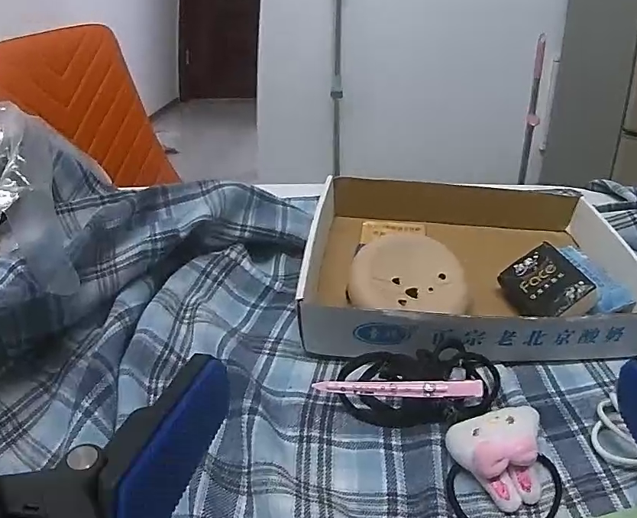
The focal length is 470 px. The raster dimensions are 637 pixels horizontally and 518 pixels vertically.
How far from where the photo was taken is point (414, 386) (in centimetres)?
22.7

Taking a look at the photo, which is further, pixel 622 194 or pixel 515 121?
pixel 515 121

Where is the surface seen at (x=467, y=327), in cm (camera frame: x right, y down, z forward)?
(8.2, 3.9, 25.2)

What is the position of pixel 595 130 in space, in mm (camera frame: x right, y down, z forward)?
(723, -340, 1051)

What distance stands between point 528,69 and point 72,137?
1.298 m

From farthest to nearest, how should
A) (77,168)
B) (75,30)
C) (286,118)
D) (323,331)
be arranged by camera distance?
(286,118) → (75,30) → (77,168) → (323,331)

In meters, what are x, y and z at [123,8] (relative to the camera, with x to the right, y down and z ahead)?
(-1.413, -1.605, 2.658)

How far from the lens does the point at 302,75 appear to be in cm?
136.3

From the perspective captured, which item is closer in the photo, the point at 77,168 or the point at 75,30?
the point at 77,168

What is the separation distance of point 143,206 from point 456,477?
258mm

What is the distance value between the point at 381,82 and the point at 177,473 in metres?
1.416

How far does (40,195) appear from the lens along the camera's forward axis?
23.4cm

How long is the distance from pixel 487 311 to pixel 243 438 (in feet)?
0.621

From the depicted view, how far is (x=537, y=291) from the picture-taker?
294 mm

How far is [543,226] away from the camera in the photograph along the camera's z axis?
40.8 centimetres

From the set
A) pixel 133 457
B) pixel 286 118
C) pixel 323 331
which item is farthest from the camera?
pixel 286 118

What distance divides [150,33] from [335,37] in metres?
2.559

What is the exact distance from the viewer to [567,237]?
1.302 feet

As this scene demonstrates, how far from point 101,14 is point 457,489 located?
308.2 cm

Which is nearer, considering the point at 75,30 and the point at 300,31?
the point at 75,30

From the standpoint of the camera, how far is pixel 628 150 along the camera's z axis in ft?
3.037

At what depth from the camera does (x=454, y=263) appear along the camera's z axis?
310 millimetres

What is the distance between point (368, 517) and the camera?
0.187 metres
